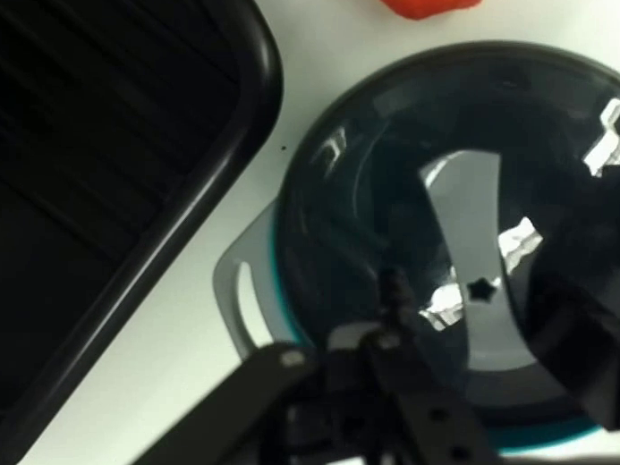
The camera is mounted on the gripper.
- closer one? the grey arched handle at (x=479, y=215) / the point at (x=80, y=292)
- The grey arched handle at (x=479, y=215)
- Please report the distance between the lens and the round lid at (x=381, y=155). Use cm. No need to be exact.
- 16 cm
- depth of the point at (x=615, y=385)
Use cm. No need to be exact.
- 10 cm
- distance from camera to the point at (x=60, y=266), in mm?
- 288 mm
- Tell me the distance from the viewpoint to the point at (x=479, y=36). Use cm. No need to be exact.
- 23 cm
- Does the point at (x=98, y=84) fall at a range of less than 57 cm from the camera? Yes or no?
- Yes
